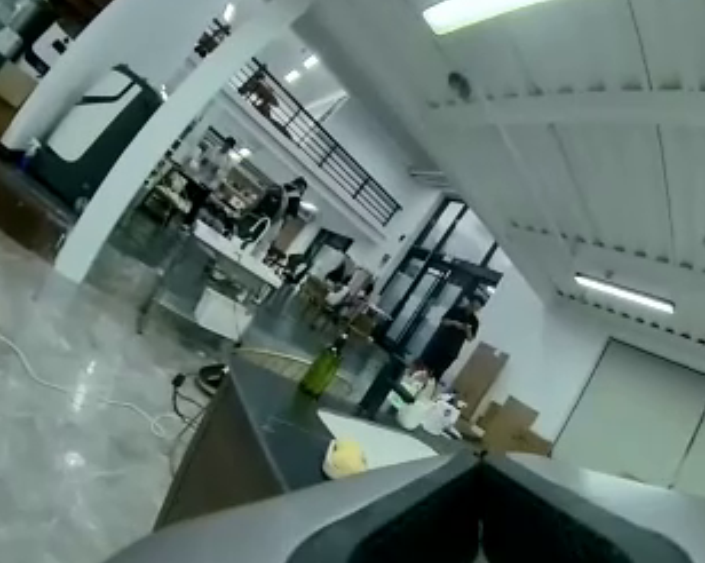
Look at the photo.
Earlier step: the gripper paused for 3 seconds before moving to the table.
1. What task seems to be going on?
A gripper seems to be approaching a dark tabletop to handle the items on it.
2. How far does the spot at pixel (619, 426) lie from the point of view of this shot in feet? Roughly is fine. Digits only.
11
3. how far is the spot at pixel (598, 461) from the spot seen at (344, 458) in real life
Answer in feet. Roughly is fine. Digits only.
16
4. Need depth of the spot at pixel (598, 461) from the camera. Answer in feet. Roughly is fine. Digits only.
11
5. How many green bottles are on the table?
There is one green bottle.
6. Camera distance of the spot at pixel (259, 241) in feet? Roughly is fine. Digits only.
10
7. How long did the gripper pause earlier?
3 seconds
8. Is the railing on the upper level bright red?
No, the railing is black.
